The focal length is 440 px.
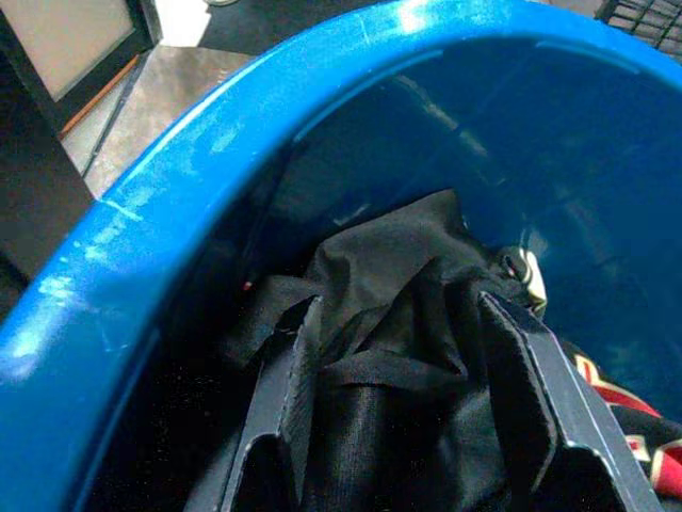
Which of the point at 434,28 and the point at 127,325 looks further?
the point at 434,28

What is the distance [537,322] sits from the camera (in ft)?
0.29

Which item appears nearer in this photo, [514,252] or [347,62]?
[347,62]

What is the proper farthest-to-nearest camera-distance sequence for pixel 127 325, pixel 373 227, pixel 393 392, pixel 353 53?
pixel 373 227 → pixel 393 392 → pixel 353 53 → pixel 127 325

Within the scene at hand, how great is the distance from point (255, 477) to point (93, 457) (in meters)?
0.02

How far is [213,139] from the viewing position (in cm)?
7.7

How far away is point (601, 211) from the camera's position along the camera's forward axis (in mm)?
192

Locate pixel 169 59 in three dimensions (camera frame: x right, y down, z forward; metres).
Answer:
(-0.383, -0.433, 0.949)

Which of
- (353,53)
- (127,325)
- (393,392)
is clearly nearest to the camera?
(127,325)

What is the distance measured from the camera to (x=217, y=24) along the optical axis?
40.90 inches

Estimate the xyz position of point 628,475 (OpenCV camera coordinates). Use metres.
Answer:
(0.040, 0.031, 0.061)

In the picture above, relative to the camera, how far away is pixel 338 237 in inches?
6.37

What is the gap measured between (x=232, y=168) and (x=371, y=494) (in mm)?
81

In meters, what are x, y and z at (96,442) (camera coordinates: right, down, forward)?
(-0.036, 0.027, 0.063)

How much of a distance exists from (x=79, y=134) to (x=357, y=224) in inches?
33.35

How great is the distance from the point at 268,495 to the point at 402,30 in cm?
9.4

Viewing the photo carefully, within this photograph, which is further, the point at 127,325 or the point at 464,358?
the point at 464,358

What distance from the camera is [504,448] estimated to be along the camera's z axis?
8.3cm

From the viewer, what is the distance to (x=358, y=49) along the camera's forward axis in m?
0.09

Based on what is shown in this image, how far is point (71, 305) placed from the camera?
65mm

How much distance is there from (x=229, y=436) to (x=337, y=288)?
91 mm

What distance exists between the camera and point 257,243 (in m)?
0.15

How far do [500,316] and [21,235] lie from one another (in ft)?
0.91
